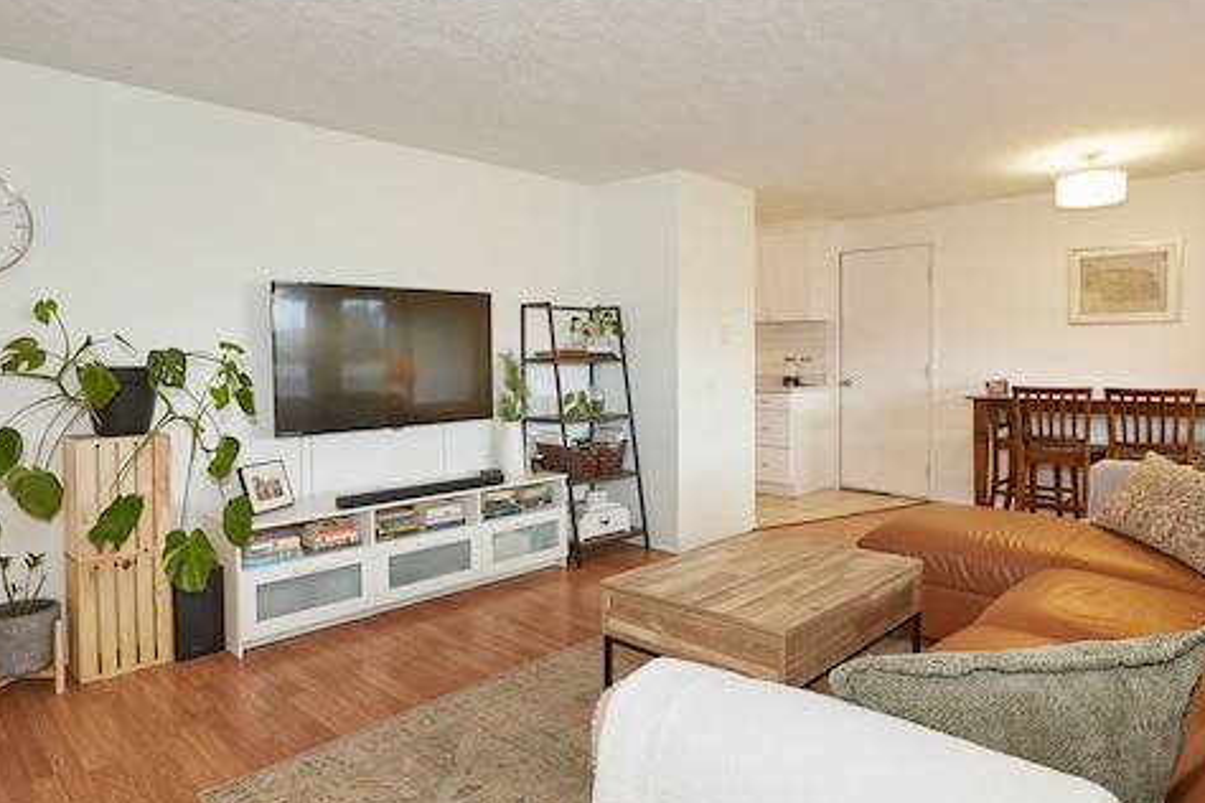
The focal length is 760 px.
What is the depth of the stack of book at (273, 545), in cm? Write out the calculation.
Edge pixels: (243, 552), (301, 542)
Real span ≈ 24.4 cm
Apparent span = sqrt((301 - 243)^2 + (552 - 542)^2) = 59 px
Depth = focal length * real span / apparent span = 760 * 24.4 / 59 = 314.3 cm
